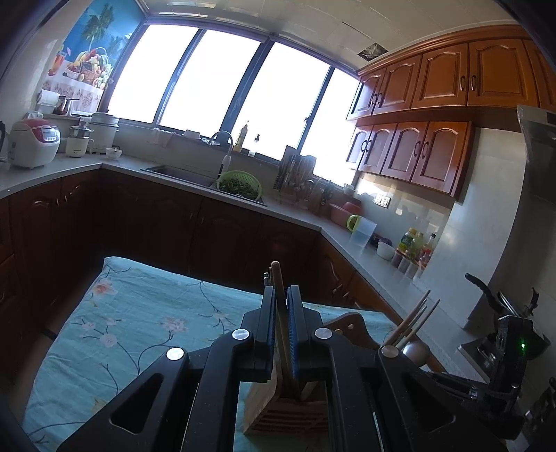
I'd like the distance from the camera to point <138, 305>. In centimetres, please. Return JSON. -> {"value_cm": 29}
Need depth of point <260, 242> from the camera. In centimetres, please. Return JSON. -> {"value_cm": 122}
how far between the blue floral tablecloth near <139, 323> and the wooden utensil holder near <288, 414>
In centimetres, please. Return JSON. -> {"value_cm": 25}
What depth does the camera see the wooden utensil holder near <288, 414> at, in centimetres? Return JSON. -> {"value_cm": 13}
Determine the distance from point <133, 127> to point <138, 305>. In centimetres, please. Return JSON. -> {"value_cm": 176}
Depth-wise, point <133, 127> or the blue floral tablecloth near <139, 323>: which comes first? Return JSON. -> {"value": "blue floral tablecloth near <139, 323>"}
What's the length of the vector from point <435, 145> to point <260, 242>, in centimetres? Return JSON. -> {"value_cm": 111}
